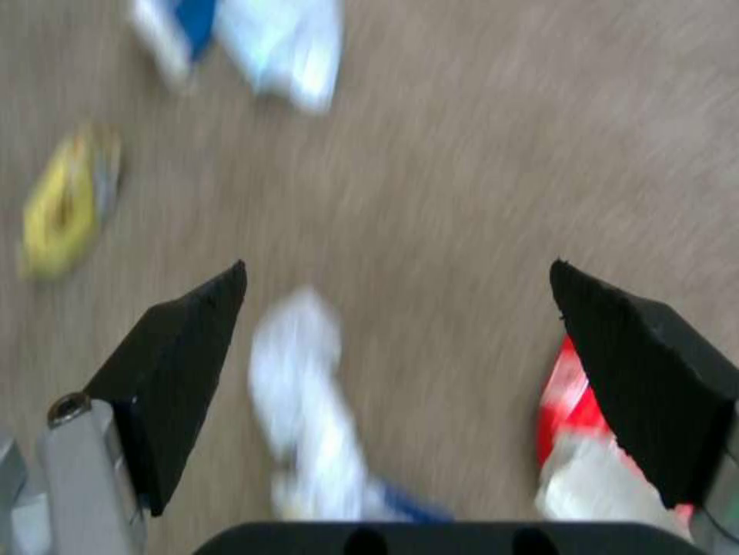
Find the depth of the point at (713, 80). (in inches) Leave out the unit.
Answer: 14.4
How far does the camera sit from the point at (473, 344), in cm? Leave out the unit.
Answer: 30.3
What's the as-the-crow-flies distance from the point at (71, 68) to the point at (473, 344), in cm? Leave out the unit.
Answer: 48.2
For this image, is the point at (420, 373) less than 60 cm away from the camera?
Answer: yes
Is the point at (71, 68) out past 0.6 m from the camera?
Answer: no
